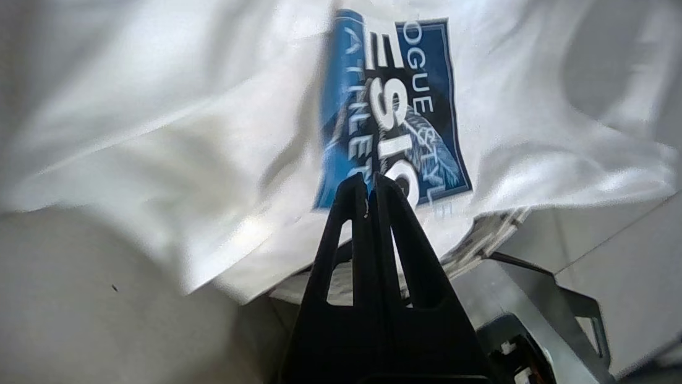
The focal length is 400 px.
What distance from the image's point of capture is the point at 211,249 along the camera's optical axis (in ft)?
0.96

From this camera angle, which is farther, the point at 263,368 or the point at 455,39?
the point at 263,368

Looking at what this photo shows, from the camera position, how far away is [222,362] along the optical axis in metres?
0.69

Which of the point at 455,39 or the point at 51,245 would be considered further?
the point at 51,245

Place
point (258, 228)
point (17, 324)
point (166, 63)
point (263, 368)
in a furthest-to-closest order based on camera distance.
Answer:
point (263, 368), point (17, 324), point (258, 228), point (166, 63)

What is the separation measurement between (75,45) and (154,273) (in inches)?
18.96

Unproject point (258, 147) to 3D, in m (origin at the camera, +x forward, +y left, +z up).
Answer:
(0.282, 0.058, 0.031)

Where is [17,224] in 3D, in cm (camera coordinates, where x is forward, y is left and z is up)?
(54.9, 45.1, -4.5)

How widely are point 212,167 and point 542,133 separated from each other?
10.87 inches

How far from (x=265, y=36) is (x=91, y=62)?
10.2 centimetres

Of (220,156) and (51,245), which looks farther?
(51,245)

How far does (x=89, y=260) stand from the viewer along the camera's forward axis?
1.934ft

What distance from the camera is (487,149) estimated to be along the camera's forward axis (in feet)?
1.18

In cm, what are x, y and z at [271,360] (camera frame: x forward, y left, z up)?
(72.3, 12.8, -30.6)

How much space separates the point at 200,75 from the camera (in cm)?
24.9

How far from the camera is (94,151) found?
23.4 centimetres

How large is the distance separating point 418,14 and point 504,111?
11.4cm

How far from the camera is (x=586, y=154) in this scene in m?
0.34

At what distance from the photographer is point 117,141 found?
0.24 metres

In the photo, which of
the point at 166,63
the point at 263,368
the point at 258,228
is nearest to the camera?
the point at 166,63

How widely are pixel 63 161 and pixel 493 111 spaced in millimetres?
325

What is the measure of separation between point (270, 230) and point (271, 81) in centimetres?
11.2

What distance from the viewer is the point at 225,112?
0.875ft
